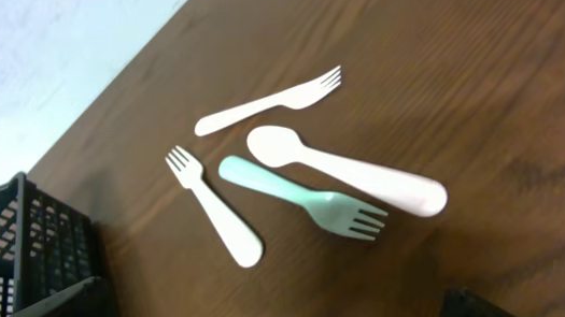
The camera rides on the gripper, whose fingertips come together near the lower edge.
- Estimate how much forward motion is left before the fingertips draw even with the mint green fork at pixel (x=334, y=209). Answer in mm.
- approximately 129 mm
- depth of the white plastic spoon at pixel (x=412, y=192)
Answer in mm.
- approximately 204 mm
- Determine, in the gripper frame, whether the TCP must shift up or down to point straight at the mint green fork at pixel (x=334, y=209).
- down
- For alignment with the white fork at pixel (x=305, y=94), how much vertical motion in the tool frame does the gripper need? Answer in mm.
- up by 17 mm
